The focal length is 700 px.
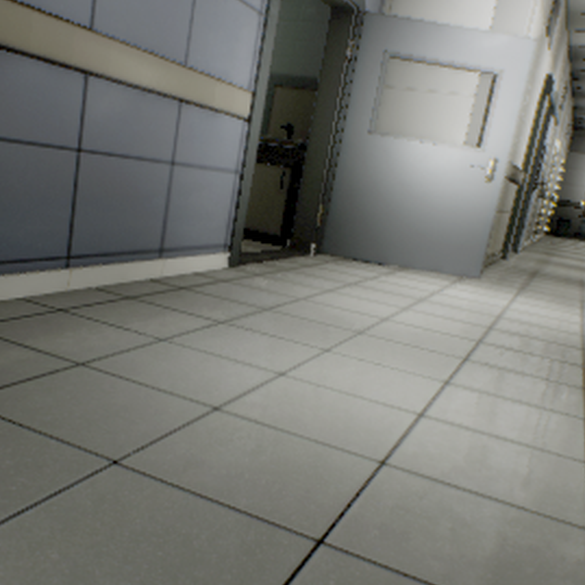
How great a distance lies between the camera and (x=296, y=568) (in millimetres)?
1259

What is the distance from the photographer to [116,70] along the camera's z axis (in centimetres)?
313

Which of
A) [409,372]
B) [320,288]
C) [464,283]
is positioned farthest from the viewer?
[464,283]

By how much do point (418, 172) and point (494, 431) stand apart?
4.19m

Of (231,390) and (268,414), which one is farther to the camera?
(231,390)

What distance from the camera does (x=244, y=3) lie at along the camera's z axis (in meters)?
4.22

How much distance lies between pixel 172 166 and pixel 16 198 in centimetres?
121

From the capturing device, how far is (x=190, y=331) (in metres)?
2.84

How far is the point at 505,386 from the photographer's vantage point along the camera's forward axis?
2.88 meters

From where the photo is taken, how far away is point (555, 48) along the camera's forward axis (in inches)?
387

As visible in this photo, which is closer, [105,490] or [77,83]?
[105,490]

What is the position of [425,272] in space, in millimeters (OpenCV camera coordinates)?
(1174, -156, 6460)

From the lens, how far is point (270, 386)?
2.31m

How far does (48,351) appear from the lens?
7.37ft

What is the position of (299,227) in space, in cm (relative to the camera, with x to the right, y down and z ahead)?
(3, -57, 630)

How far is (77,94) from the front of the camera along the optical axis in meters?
3.00

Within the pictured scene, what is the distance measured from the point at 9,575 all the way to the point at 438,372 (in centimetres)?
210

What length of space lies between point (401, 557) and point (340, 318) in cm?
232

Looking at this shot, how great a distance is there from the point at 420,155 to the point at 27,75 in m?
4.06

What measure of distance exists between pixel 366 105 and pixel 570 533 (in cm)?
490

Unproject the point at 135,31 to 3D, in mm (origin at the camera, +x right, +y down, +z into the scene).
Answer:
(-752, -1223, 3300)

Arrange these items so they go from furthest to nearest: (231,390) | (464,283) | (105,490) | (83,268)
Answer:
(464,283), (83,268), (231,390), (105,490)

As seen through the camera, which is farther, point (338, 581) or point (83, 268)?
point (83, 268)
